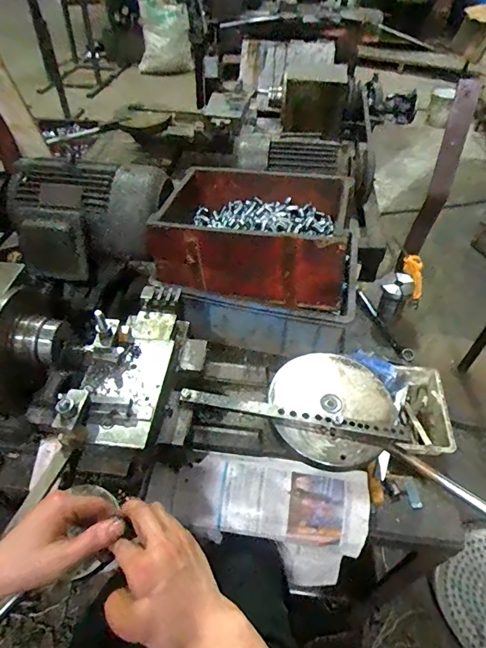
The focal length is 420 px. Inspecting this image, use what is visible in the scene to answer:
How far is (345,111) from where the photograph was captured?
1281mm

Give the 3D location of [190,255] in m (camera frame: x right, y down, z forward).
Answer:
(-0.097, -0.128, 0.770)

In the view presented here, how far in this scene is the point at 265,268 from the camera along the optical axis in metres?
0.749

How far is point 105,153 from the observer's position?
5.032 ft

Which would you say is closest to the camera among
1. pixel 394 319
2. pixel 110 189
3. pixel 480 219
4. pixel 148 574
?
pixel 148 574

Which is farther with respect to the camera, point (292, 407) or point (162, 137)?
point (162, 137)

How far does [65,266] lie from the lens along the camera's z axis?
0.812 meters

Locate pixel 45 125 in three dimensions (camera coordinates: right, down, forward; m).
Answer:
(-1.137, -1.144, 2.398)

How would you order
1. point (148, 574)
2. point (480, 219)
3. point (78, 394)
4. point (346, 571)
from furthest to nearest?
point (480, 219) > point (346, 571) > point (78, 394) > point (148, 574)

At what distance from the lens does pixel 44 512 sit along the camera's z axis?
0.360 m

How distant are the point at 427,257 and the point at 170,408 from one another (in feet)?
7.472

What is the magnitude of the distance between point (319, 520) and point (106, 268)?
0.621 meters

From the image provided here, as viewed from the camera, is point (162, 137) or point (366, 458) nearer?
point (366, 458)

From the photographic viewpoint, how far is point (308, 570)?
2.535 feet

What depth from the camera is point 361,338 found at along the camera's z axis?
0.921 meters

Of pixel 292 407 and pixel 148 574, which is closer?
pixel 148 574

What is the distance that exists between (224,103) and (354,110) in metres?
0.408

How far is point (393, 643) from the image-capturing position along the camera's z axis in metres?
1.149

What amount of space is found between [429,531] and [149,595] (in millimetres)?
511

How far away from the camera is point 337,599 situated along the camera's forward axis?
113.1cm

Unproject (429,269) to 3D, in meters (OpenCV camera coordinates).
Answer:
(1.103, -0.321, 2.460)

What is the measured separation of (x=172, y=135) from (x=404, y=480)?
1.221m

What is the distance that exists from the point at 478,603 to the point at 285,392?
1.093 meters
